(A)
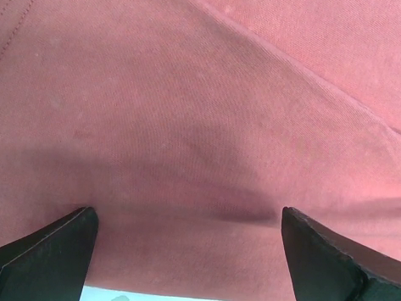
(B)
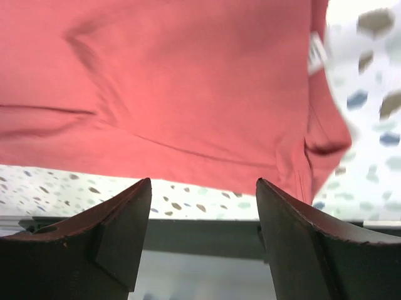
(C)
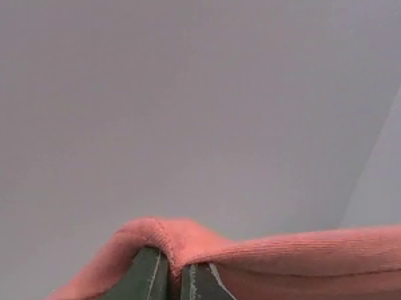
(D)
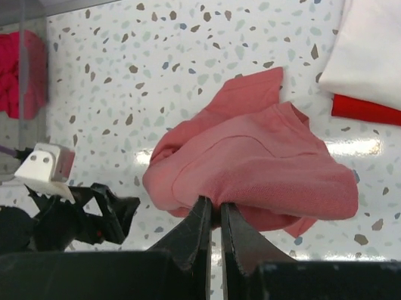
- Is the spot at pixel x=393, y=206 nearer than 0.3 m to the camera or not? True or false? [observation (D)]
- false
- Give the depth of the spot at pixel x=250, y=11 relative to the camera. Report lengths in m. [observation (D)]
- 0.543 m
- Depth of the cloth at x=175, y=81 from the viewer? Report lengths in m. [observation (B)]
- 0.224 m
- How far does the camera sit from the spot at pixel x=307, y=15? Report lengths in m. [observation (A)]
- 0.152 m
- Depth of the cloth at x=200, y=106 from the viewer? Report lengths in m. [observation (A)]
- 0.150 m
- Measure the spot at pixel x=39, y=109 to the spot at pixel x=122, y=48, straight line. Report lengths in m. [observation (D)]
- 0.227 m
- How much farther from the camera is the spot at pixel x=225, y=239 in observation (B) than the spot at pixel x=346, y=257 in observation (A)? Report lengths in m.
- 0.317 m
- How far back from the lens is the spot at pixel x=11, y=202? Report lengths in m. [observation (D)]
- 0.697 m
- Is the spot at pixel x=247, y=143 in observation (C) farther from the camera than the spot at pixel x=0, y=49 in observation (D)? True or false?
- true
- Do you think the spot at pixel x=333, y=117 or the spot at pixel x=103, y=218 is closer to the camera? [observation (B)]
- the spot at pixel x=103, y=218
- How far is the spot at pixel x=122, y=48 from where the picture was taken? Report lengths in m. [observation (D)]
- 0.629 m
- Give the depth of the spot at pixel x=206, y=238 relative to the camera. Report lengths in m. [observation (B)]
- 0.419 m
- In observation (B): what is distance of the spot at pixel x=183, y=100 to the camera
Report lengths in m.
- 0.236 m
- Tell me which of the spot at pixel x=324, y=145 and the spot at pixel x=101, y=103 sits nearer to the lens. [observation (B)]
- the spot at pixel x=324, y=145
